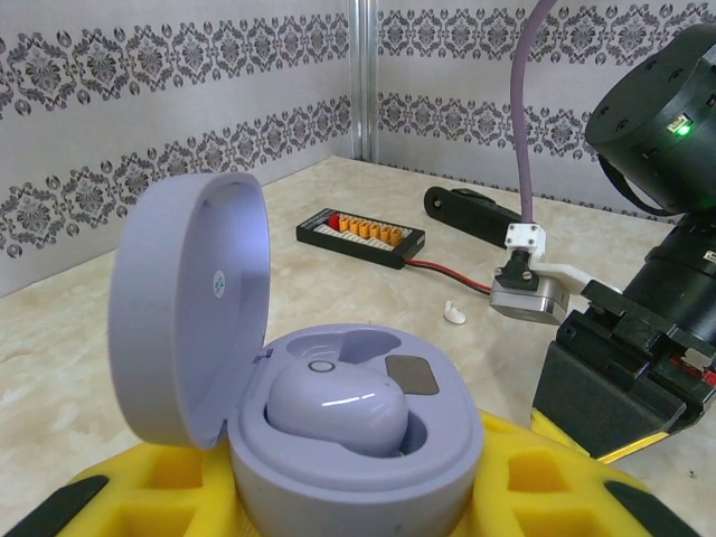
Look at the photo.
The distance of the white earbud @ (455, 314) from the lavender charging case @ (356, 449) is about 347 millimeters.
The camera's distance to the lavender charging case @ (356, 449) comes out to 62 millimeters.
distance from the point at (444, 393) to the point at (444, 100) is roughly 762 millimeters
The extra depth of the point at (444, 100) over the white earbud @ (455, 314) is 357 millimeters.
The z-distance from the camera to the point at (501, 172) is 748 millimeters.
